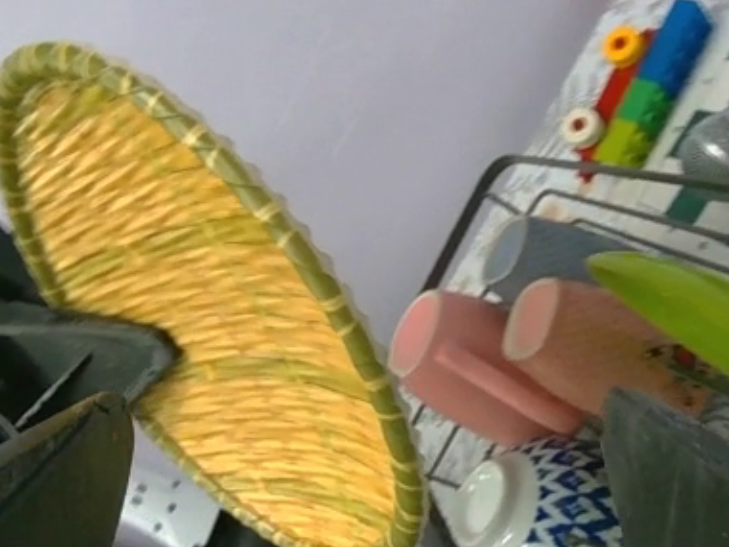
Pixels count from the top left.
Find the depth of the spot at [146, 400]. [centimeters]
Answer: 30.2 cm
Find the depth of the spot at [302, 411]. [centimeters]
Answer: 24.3 cm
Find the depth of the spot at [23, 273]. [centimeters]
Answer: 32.3 cm
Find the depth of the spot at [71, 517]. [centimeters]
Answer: 11.8 cm
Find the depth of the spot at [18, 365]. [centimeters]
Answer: 31.4 cm
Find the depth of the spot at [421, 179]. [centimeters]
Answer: 89.1 cm
